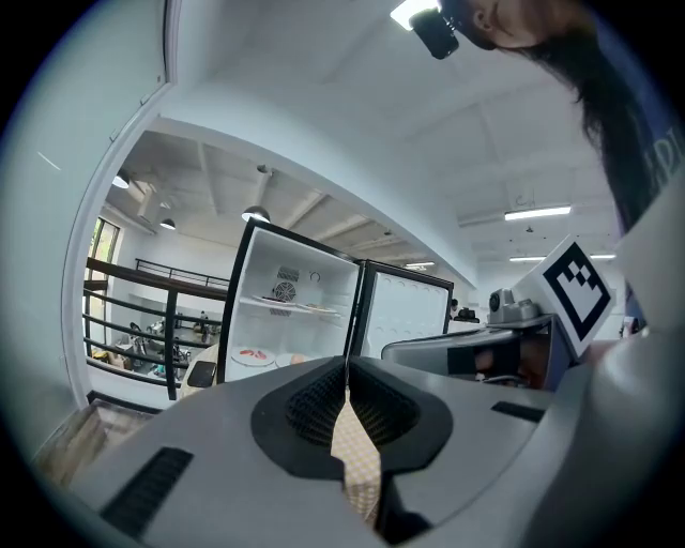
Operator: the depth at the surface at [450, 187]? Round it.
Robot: That's 273 cm.
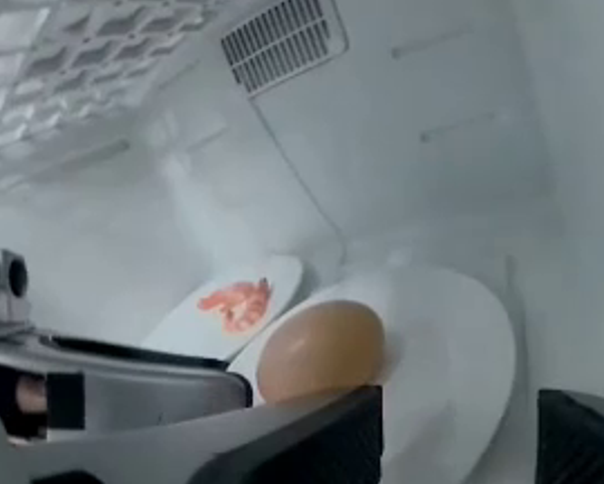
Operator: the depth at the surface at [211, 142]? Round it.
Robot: That's 30 cm.
